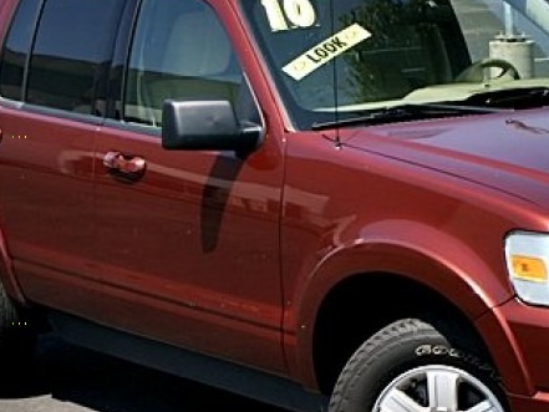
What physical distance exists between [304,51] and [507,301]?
158 centimetres

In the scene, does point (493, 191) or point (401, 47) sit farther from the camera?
point (401, 47)

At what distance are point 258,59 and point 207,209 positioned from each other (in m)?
0.56

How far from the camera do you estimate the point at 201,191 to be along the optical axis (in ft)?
22.6

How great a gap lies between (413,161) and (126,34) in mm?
1723

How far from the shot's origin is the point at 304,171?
21.3 ft

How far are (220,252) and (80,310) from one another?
40.5 inches

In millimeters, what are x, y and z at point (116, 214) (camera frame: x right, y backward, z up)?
(-586, -7312, -32)

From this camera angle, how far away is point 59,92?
777 centimetres

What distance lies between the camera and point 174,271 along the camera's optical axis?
278 inches

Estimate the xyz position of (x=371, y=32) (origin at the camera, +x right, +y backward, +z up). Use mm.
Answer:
(353, -7093, 630)

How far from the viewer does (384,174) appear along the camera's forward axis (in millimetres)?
6208

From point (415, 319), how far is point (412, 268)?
0.78ft

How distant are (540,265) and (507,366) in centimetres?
32

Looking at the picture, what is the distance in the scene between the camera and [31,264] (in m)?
7.85

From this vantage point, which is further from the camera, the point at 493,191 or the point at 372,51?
the point at 372,51

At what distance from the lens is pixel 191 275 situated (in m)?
6.98

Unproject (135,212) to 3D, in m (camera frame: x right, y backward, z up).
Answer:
(-0.51, -7.22, -0.02)

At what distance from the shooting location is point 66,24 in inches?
310

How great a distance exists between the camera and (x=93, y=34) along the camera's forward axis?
769 centimetres
